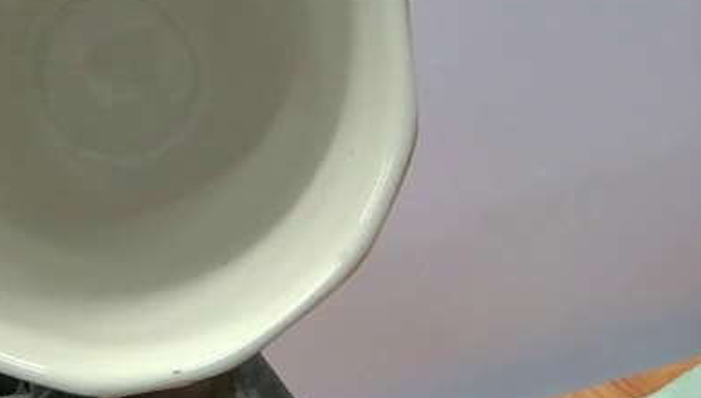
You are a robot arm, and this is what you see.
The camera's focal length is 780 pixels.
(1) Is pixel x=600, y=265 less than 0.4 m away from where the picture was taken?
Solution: No.
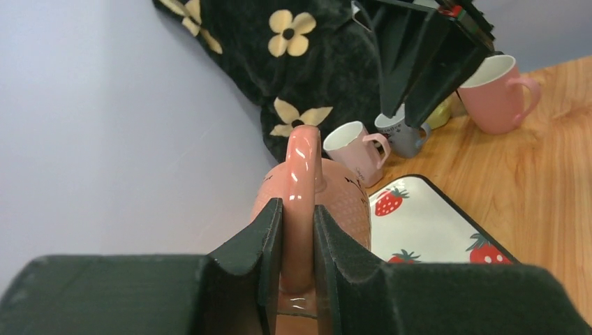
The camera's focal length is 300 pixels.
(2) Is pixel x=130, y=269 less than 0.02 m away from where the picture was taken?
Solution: No.
